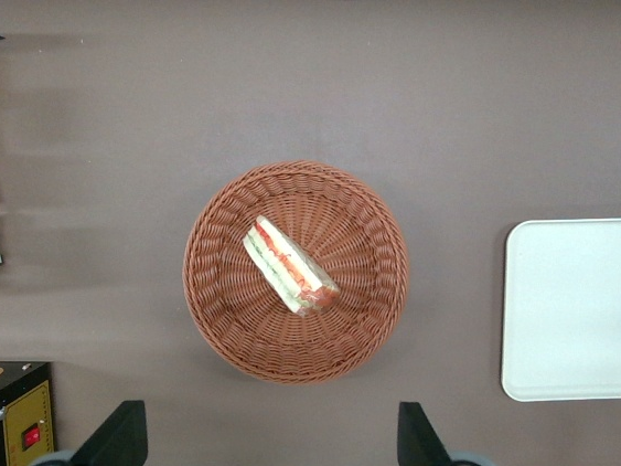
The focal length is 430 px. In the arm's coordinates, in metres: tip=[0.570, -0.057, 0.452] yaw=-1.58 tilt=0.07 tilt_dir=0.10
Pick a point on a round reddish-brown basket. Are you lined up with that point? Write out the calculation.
Round reddish-brown basket: pixel (217, 320)
Spot straight below the gripper: (297, 288)
Error right in the image ≈ -0.112 m
Error up in the image ≈ -0.056 m
Image right, in the arm's axes = (cos(yaw), sin(yaw)) = (cos(-1.58), sin(-1.58)) = (-0.009, -1.000)
Image up, in the arm's axes = (-sin(yaw), cos(yaw)) = (1.000, -0.009)
Move = error right × image right + error up × image up = -0.112 × (-0.009, -1.000) + (-0.056) × (1.000, -0.009) = (-0.055, 0.113) m
Target = tip + move = (0.570, -0.057) + (-0.055, 0.113) = (0.515, 0.056) m
Length of the move = √((-0.055)² + 0.113²) = 0.126 m
Lined up (within 0.02 m)? 0.126 ≥ 0.02, so no
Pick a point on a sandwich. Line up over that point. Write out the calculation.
Sandwich: pixel (288, 268)
Spot straight below the gripper: (297, 288)
Error right in the image ≈ -0.011 m
Error up in the image ≈ 0.021 m
Image right, in the arm's axes = (cos(yaw), sin(yaw)) = (cos(-1.58), sin(-1.58)) = (-0.009, -1.000)
Image up, in the arm's axes = (-sin(yaw), cos(yaw)) = (1.000, -0.009)
Move = error right × image right + error up × image up = -0.011 × (-0.009, -1.000) + 0.021 × (1.000, -0.009) = (0.021, 0.011) m
Target = tip + move = (0.570, -0.057) + (0.021, 0.011) = (0.591, -0.046) m
Length of the move = √(0.021² + 0.011²) = 0.024 m
Lined up already (within 0.02 m)? 0.024 ≥ 0.02, so no
